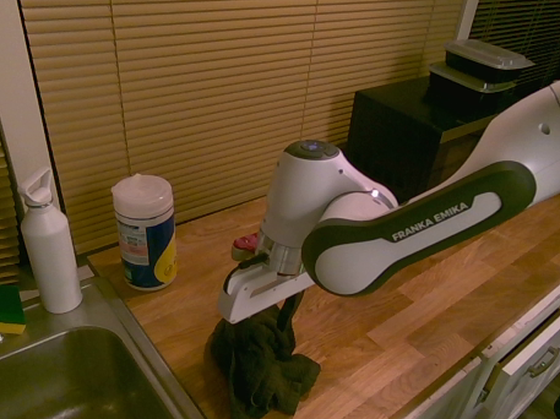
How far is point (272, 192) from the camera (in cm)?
64.1
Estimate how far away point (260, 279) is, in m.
0.671
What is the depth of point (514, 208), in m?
0.488
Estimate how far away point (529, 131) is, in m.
0.489
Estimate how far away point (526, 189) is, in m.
0.480
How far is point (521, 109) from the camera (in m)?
0.510
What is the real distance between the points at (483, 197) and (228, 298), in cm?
35.4
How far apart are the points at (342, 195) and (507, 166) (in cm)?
20.6
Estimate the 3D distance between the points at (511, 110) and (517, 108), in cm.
0.7
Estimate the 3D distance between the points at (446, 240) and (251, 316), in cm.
32.6
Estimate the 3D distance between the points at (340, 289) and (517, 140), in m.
0.242
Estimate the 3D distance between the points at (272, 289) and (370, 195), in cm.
20.5
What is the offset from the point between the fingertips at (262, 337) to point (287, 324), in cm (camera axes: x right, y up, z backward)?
4.1, 2.0, -0.9
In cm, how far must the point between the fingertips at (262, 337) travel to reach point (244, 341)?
6.1
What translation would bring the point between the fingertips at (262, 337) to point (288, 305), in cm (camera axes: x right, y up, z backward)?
4.2, 5.4, 0.5
